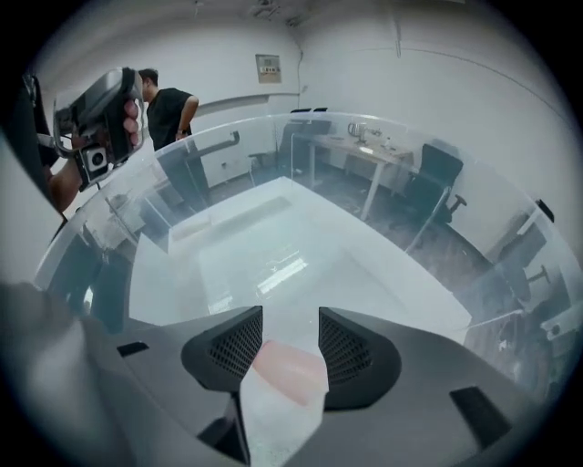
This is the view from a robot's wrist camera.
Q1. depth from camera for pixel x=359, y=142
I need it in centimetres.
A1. 21.5 cm

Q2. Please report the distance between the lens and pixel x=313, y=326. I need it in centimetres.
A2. 24.3 cm

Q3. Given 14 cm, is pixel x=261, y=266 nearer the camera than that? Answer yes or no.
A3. No

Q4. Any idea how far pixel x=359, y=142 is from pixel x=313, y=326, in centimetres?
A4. 36.4 cm

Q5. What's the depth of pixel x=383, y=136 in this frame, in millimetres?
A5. 161 mm

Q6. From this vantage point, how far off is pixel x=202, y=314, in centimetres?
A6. 26.7 cm

